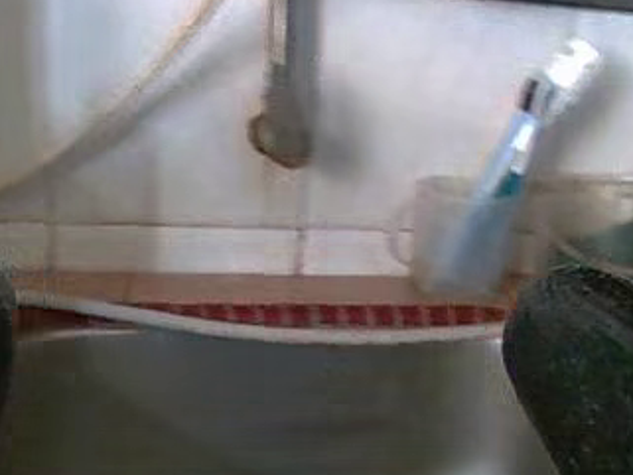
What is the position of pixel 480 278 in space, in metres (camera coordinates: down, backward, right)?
(0.029, -0.579, 0.112)

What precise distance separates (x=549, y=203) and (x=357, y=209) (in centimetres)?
13.6

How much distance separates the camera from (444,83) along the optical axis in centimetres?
59.7

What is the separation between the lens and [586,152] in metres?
0.636

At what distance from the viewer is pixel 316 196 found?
23.72 inches

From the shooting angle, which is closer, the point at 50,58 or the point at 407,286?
the point at 50,58

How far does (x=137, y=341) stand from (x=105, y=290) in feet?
0.190

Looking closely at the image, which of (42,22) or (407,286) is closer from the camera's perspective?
(42,22)

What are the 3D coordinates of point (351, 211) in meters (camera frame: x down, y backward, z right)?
(-0.020, -0.612, 0.025)

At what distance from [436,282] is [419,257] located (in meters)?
0.022

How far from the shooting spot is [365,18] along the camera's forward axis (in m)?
0.571

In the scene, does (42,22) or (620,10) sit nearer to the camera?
(42,22)

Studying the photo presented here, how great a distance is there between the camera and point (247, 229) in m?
0.598

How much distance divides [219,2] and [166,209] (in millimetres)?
152

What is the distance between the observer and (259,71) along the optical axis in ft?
1.850

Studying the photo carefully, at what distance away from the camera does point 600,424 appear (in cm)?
8.8

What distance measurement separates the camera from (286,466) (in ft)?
1.845

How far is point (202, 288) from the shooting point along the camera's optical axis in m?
0.568

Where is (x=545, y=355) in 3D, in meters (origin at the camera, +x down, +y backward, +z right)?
(0.014, -0.100, 0.027)

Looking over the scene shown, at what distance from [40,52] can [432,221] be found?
0.297 metres

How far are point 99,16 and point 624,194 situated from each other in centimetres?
36.4
